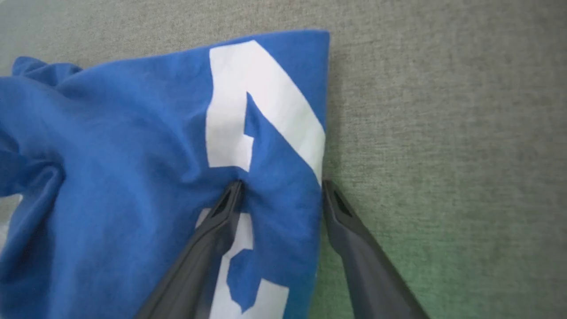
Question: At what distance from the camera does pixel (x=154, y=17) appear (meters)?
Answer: 0.138 meters.

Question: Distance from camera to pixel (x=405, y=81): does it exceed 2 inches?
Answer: Yes.

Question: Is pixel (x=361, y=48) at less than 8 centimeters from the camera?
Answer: No.

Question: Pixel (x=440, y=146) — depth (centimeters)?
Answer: 8.8 centimeters.

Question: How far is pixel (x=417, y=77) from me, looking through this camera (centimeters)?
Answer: 9.4 centimeters.

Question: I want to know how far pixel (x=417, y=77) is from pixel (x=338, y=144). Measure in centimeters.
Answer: 4.5 centimeters.

